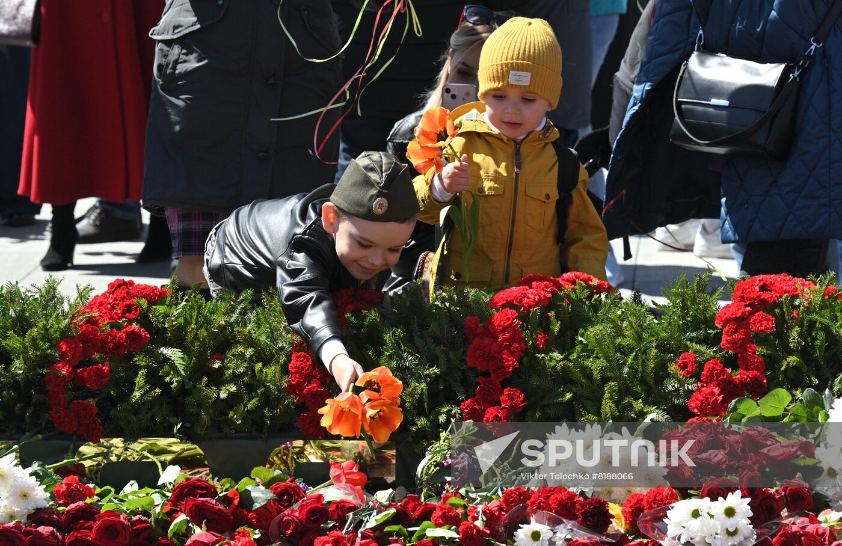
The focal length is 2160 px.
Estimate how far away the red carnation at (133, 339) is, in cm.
552.3
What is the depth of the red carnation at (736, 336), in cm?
546.9
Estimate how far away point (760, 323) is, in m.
5.461
